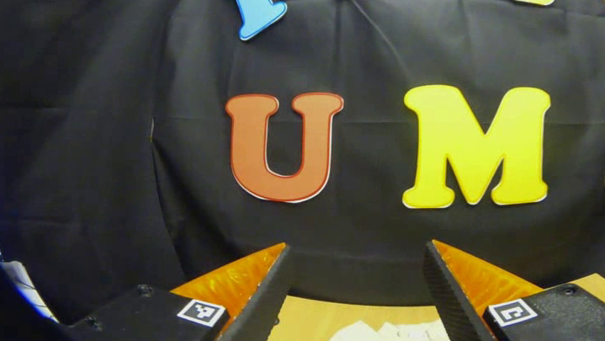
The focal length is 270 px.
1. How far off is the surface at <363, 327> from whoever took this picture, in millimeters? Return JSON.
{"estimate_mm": 527}
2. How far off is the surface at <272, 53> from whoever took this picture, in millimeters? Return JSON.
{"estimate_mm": 625}
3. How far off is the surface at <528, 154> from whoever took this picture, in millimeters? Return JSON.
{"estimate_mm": 429}
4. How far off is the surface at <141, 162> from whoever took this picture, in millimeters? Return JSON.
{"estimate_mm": 716}
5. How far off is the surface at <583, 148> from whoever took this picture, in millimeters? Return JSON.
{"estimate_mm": 367}
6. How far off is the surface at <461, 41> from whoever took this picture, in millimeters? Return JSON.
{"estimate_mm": 452}
